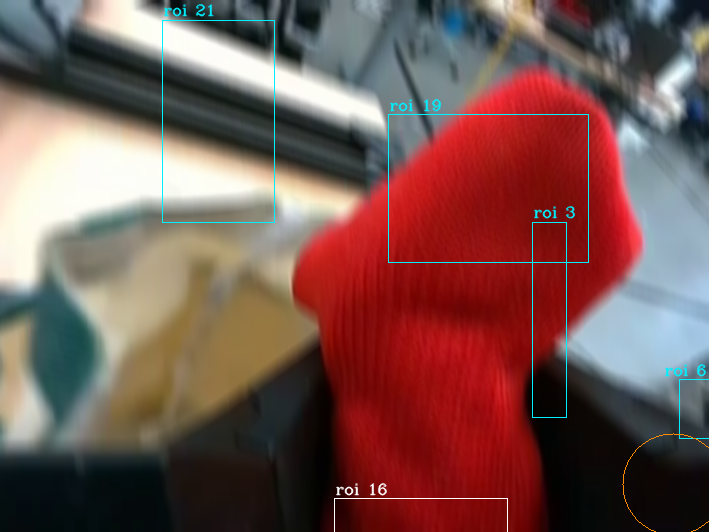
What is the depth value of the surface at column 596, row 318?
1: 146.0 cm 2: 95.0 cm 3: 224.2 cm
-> 3
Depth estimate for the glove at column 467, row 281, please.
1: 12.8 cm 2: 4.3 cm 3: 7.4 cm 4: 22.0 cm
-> 3
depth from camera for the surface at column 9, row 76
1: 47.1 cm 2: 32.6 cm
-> 2
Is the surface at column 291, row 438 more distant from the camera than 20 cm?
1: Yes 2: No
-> 2
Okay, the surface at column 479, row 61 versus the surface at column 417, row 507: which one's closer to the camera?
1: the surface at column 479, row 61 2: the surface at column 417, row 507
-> 2
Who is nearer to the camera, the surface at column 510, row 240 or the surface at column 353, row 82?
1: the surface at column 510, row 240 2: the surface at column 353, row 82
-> 1
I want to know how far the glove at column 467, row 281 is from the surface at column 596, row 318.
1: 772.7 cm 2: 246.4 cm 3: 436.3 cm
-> 2
